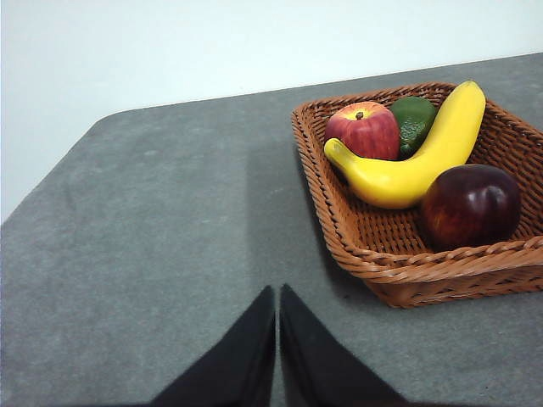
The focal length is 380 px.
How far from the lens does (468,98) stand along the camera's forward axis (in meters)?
0.364

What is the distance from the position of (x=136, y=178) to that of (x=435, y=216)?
0.347 meters

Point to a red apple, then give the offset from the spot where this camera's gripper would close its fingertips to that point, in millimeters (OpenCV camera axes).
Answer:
(361, 130), offset (72, -94, 212)

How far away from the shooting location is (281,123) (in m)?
0.565

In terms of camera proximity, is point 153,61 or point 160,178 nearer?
point 160,178

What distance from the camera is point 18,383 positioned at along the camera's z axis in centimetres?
24.3

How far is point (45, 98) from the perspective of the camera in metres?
0.672

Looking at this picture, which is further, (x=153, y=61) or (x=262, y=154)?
(x=153, y=61)

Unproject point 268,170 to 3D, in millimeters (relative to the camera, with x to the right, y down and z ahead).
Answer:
(-11, -38, 444)

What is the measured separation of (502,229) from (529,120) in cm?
30.1

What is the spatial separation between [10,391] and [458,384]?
0.267 m

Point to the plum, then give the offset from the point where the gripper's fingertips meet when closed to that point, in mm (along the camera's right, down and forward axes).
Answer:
(471, 204), offset (122, -29, 123)

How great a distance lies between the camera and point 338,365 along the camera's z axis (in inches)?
3.05

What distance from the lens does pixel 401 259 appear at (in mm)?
207

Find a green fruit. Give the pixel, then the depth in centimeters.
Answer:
(412, 120), 37.8 centimeters

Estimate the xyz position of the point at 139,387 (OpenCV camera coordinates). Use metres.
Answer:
(-0.083, 0.110, 0.232)

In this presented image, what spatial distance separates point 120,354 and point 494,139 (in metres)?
0.355

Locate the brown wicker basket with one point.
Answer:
(398, 271)

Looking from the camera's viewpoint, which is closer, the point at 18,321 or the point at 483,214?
the point at 483,214

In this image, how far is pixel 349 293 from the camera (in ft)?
0.895

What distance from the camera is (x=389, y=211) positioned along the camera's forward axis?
333 millimetres

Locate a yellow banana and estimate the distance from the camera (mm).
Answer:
(417, 160), 318 mm
